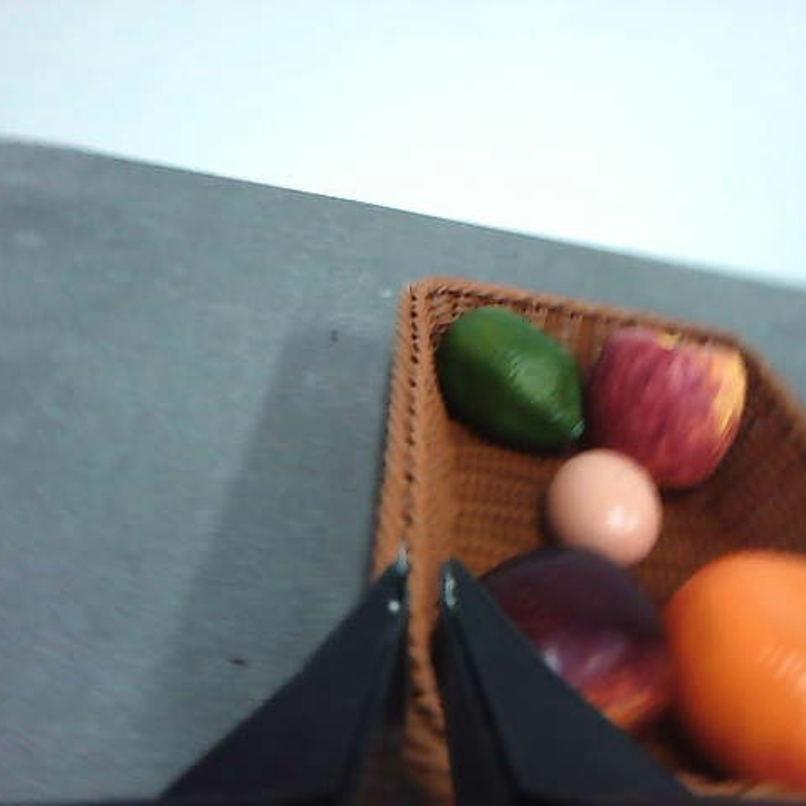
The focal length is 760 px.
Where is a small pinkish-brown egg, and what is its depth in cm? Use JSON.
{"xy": [607, 506], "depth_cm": 29.2}
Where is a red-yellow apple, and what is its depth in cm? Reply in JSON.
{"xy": [667, 403], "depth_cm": 33.8}
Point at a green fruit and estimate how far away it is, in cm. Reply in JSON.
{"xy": [511, 378], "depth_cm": 35.5}
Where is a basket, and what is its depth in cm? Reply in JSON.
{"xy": [408, 403], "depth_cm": 29.4}
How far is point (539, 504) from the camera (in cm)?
34.8
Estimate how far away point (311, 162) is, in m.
0.692
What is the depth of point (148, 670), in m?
0.247
